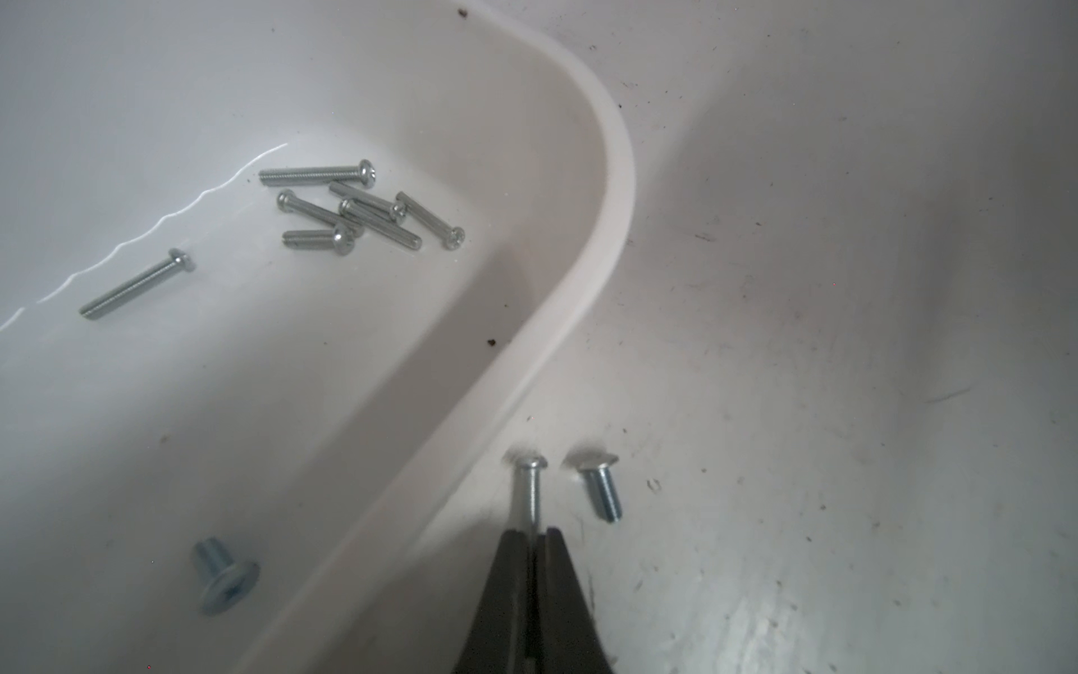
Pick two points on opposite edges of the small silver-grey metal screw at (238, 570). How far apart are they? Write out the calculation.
Actual span ≈ 1.4 cm
Edge pixels: (201, 578), (259, 567)
Apparent span = sqrt((259 - 201)^2 + (578 - 567)^2) = 59 px
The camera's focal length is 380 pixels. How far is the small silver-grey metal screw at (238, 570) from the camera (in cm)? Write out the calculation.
Distance = focal length * actual span / apparent span = 380 * 1.4 / 59 = 9.0 cm
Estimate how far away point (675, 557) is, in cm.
9.9
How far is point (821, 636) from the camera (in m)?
0.09
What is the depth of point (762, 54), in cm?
19.5
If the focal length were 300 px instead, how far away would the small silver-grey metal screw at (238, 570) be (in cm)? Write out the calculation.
Distance = focal length * actual span / apparent span = 300 * 1.4 / 59 = 7.1 cm
